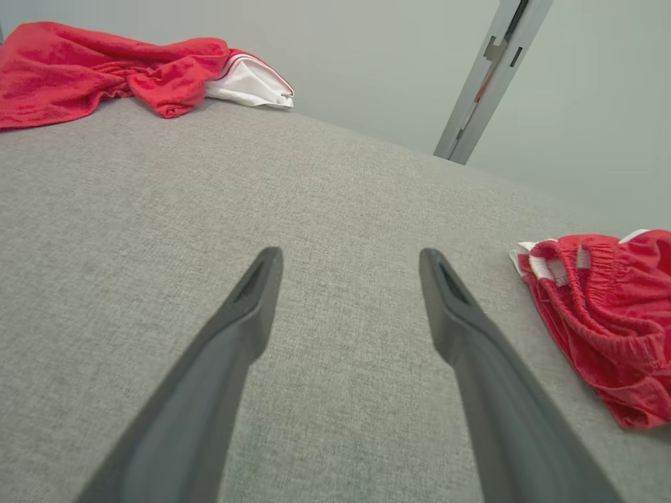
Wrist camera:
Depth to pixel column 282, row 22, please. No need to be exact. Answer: Pixel column 282, row 22 sits about 24 inches away.
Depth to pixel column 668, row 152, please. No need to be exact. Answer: Pixel column 668, row 152 sits about 26 inches away.
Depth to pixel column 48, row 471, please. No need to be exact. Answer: Pixel column 48, row 471 sits about 5 inches away.
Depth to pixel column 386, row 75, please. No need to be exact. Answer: Pixel column 386, row 75 sits about 26 inches away.
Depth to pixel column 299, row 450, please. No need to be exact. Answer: Pixel column 299, row 450 sits about 6 inches away.
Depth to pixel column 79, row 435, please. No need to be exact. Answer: Pixel column 79, row 435 sits about 5 inches away.
